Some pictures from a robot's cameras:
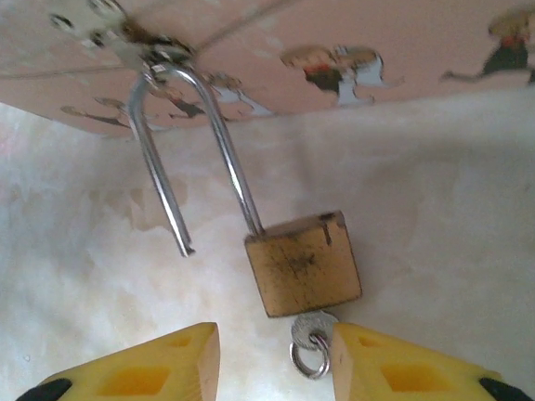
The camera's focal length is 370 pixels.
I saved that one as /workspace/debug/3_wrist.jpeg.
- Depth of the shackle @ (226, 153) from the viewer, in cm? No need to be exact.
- 10 centimetres
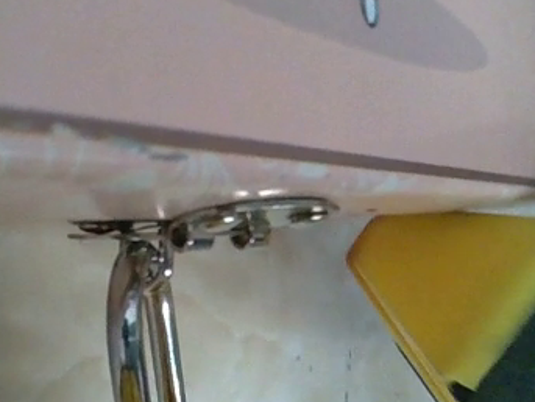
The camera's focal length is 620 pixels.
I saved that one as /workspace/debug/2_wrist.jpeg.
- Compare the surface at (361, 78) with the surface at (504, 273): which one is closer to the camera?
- the surface at (361, 78)
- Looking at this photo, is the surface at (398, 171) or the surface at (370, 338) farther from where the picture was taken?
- the surface at (370, 338)
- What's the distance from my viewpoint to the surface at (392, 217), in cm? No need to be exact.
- 13 centimetres
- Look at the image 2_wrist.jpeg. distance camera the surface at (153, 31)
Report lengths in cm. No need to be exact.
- 5 centimetres
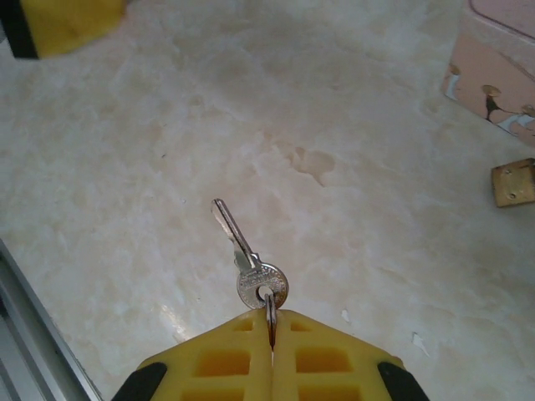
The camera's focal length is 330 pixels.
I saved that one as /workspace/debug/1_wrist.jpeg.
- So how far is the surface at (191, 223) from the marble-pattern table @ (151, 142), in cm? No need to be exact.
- 11 centimetres
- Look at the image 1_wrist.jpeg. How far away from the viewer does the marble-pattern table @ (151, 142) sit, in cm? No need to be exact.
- 35 centimetres
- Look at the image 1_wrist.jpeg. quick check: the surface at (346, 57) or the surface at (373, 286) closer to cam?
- the surface at (373, 286)
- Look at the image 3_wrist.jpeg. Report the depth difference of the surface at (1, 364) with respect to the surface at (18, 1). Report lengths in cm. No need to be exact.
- 14 centimetres
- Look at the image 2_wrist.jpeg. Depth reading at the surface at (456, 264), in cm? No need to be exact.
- 12 centimetres
